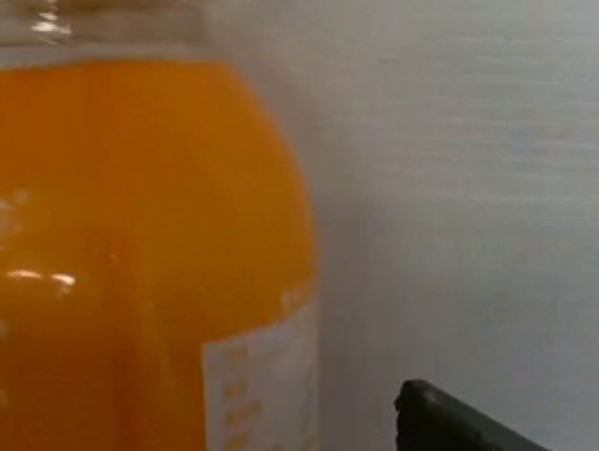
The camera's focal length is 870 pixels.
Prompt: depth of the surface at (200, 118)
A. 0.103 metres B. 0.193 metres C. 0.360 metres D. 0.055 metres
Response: A.

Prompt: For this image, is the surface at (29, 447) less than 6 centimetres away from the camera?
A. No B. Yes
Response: A.

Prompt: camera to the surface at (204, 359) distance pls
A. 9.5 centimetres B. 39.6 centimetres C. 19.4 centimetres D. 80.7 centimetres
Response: A.

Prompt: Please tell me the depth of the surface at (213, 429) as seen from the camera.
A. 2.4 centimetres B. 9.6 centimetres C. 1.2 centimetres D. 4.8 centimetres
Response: B.

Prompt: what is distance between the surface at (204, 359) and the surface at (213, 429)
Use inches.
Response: 0.3 inches.

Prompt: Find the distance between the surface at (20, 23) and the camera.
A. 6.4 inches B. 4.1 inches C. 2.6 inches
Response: B.

